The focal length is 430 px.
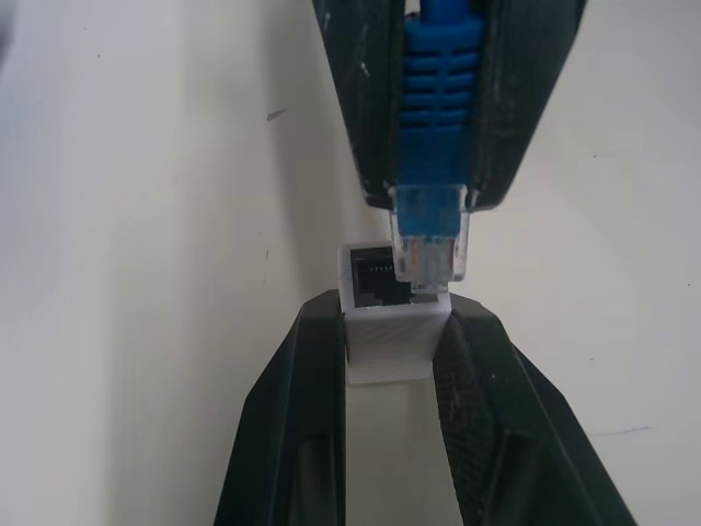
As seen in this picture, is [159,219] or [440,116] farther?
[159,219]

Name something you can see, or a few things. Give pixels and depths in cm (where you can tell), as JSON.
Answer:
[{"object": "blue cable", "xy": [438, 67]}, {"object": "white coupler", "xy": [386, 329], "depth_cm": 8.3}]

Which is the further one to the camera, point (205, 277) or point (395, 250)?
point (205, 277)

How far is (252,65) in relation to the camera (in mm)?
151

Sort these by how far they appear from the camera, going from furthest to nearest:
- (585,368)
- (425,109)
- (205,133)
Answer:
(205,133), (585,368), (425,109)

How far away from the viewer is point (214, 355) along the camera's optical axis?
0.370 ft

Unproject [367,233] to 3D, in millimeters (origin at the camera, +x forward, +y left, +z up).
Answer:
(126, -5, 9)

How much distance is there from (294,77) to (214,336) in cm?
9.2

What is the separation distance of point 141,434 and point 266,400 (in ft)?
0.20

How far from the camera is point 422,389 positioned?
97 mm

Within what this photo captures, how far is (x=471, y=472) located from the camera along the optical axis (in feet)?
0.22

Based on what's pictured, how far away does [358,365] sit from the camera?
9.3 cm

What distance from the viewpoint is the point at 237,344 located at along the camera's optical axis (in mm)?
114

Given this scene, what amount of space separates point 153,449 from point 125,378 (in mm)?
20

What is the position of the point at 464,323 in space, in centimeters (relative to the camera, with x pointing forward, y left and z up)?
(7.6, -2.0, -1.0)

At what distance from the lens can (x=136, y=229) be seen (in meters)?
0.13

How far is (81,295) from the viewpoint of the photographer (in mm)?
120
